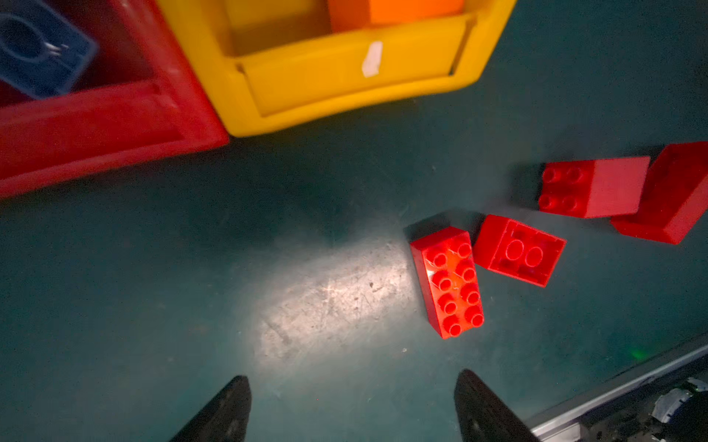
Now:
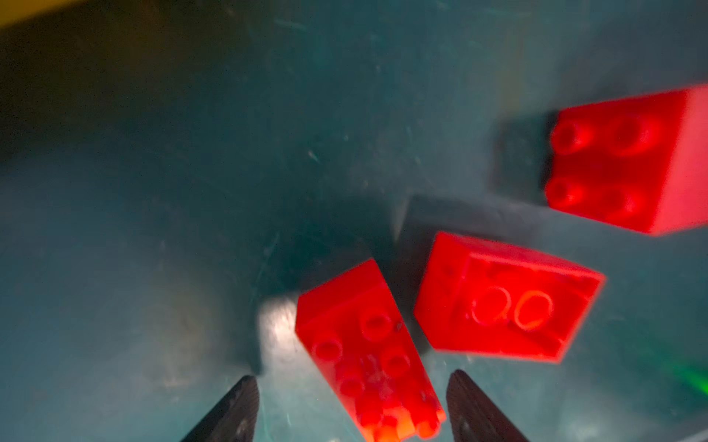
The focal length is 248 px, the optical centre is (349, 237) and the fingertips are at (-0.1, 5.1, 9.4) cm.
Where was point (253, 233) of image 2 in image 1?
[396, 203]
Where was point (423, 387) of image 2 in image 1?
[479, 294]
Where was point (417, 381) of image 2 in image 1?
[477, 289]
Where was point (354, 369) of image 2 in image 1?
[449, 275]
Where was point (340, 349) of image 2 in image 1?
[445, 261]
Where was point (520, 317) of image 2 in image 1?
[527, 260]
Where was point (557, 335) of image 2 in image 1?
[544, 272]
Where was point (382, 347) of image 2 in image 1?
[464, 264]
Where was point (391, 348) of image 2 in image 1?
[468, 265]
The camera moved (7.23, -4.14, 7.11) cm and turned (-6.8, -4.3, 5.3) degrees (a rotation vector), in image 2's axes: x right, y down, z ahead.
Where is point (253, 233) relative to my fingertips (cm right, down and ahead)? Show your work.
In image 1: (396, 203)
Lens distortion: small
Corrected for the turn = (396, 203) rotated by (6.8, 4.3, -5.3) degrees = (412, 166)
Disparity in x = 412 − 253 = 159 px
Pixels from centre = 412 − 349 = 63 px
Depth = (focal length × move right − pixels from centre × move ahead) / disparity = (248 × 7.23 − 63 × 7.11) / 159 = (1793.04 − 447.93) / 159 = 1345.11 / 159 = 8.5 cm
Right of the camera = (x − centre x) × depth / focal length = (253 − 349) × 8.5 / 248 = -3.3 cm
Down from the camera = (y − centre y) × depth / focal length = (233 − 237) × 8.5 / 248 = -0.1 cm
Offset = (right, down, depth) − fingertips = (-3.3, -0.1, 8.5) − (-0.1, 5.1, 9.4) = (-3.2, -5.2, -0.9) cm
Between the fingers? no
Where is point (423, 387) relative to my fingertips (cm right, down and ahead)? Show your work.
In image 1: (479, 294)
Lens distortion: small
Corrected for the turn = (479, 294) rotated by (6.8, 4.3, -5.3) degrees = (505, 252)
Disparity in y = 252 − 387 = -135 px
Pixels from centre = 252 − 237 = 15 px
Depth = (focal length × move down − pixels from centre × move ahead) / disparity = (248 × (-4.14) − 15 × 7.11) / (-135) = (-1026.72 − 106.65) / (-135) = -1133.37 / (-135) = 8.4 cm
Right of the camera ≈ 2.5 cm
Down from the camera ≈ 4.8 cm
Offset = (right, down, depth) − fingertips = (2.5, 4.8, 8.4) − (-0.1, 5.1, 9.4) = (2.6, -0.3, -1.0) cm
Between the fingers? maybe
